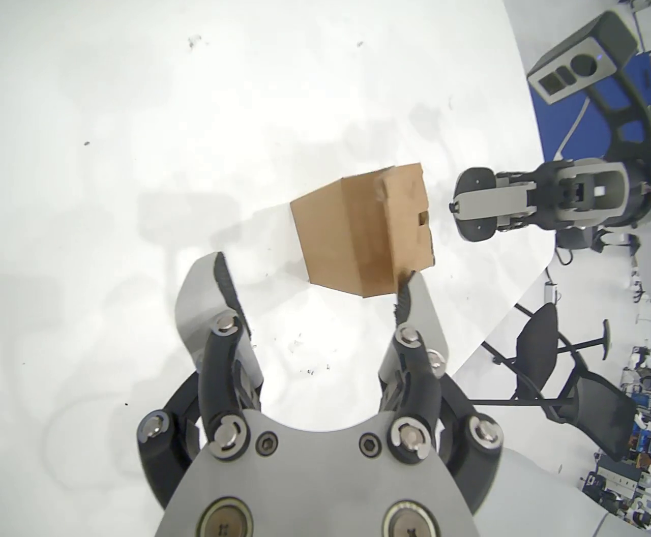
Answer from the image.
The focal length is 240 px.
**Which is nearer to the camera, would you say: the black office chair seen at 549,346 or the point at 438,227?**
Should be the point at 438,227.

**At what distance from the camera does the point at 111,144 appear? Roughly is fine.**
0.16 m, roughly.

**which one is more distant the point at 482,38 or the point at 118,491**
The point at 482,38, by depth.

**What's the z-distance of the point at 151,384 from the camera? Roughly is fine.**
I'd say 0.18 m.

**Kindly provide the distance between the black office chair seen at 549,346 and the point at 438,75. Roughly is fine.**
About 1.59 m.

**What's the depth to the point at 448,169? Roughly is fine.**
It's roughly 0.33 m from the lens.

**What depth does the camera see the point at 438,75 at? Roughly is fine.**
Somewhere near 0.31 m.

